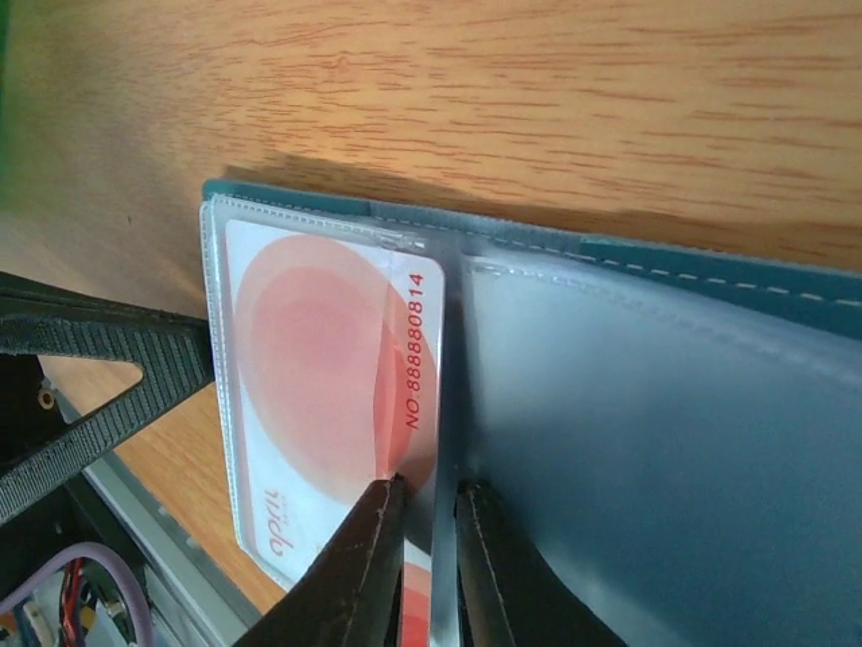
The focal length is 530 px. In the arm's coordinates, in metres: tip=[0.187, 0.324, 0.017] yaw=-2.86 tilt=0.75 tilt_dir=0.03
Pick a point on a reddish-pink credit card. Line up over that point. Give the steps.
Reddish-pink credit card: pixel (333, 322)
Where the gripper would land: (430, 507)
Gap right in the picture ~ -0.019 m
Gap up in the picture ~ 0.032 m
Picture right, in the arm's axes = (cos(yaw), sin(yaw)) = (cos(-2.86), sin(-2.86)) = (-0.961, -0.278)
Picture up, in the arm's axes = (-sin(yaw), cos(yaw)) = (0.278, -0.961)
Move = gap right * picture right + gap up * picture up = -0.019 * (-0.961, -0.278) + 0.032 * (0.278, -0.961) = (0.027, -0.025) m
Goal = tip + move = (0.187, 0.324) + (0.027, -0.025) = (0.214, 0.299) m
Length of the move = sqrt(0.027**2 + (-0.025)**2) = 0.037 m
Lined up already (within 0.02 m)? 0.037 >= 0.02, so no
